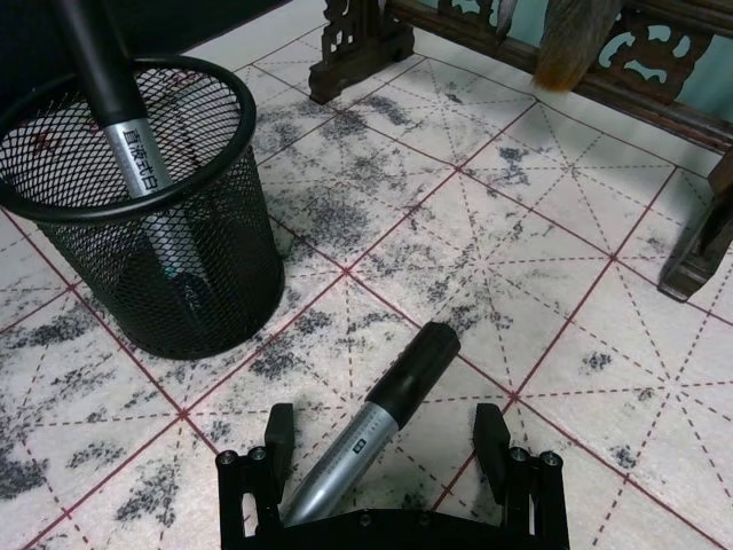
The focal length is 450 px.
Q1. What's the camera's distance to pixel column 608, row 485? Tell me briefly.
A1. Around 17.4 cm.

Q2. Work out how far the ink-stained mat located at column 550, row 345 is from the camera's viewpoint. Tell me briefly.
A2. The depth is 21.1 cm.

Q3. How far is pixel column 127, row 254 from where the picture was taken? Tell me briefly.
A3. Around 15.1 cm.

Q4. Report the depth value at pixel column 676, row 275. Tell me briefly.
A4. Depth: 21.9 cm.

